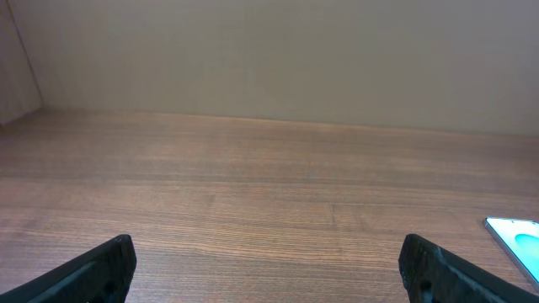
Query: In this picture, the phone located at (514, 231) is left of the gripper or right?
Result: Right.
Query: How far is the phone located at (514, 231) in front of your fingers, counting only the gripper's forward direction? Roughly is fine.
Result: About 192mm.
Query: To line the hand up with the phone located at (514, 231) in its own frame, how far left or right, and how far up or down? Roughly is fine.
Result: 309mm to the right / 169mm down.
